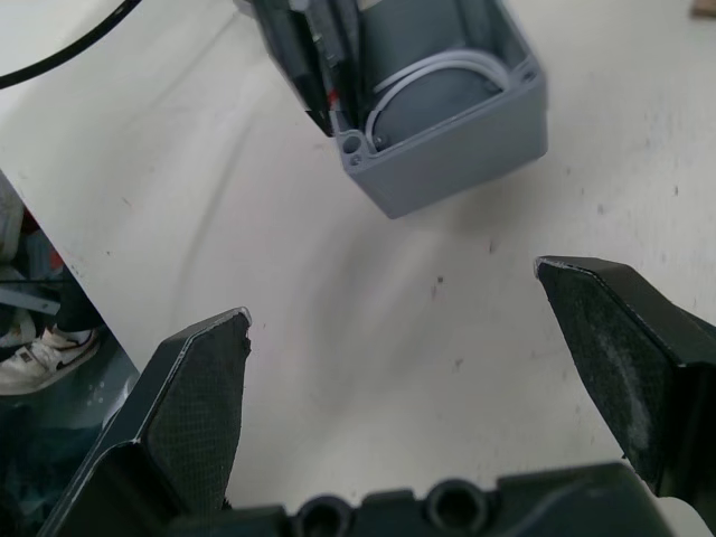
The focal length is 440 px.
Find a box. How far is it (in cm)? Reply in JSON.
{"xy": [448, 133], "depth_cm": 13.5}
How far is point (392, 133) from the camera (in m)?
0.161
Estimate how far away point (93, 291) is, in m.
0.243
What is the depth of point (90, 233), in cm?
25.9
